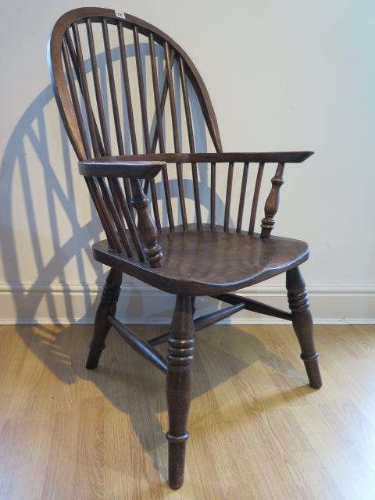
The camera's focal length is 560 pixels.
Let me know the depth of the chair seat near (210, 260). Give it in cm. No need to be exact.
about 136 centimeters

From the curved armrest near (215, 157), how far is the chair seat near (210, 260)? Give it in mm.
about 385 millimeters

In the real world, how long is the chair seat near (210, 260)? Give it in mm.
about 506 millimeters

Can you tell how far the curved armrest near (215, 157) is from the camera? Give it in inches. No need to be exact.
about 64 inches

